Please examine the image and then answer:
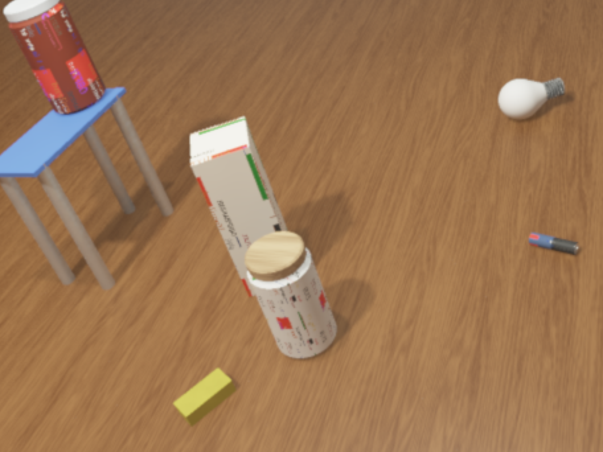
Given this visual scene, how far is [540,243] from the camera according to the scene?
0.809 meters

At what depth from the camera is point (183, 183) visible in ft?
3.782

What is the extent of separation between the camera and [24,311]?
100.0 centimetres

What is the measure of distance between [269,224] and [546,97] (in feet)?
1.458

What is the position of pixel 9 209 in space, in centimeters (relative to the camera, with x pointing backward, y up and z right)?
(-125.3, 2.9, -51.2)

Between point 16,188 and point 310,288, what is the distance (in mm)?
438

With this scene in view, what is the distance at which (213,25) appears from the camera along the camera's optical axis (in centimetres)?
169.2

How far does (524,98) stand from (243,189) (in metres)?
0.429

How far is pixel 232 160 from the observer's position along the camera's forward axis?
30.55 inches

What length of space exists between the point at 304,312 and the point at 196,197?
1.376 feet

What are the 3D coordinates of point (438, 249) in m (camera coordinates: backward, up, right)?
(-0.862, -0.027, 0.160)

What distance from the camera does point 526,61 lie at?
114.4 cm

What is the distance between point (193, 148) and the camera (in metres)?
0.800

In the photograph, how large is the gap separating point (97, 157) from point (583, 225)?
0.669 meters

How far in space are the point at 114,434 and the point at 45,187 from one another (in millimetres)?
312

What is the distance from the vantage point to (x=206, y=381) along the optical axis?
0.777 meters

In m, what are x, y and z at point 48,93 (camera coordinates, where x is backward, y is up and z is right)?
(-0.944, 0.176, -0.337)

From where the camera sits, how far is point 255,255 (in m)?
0.735
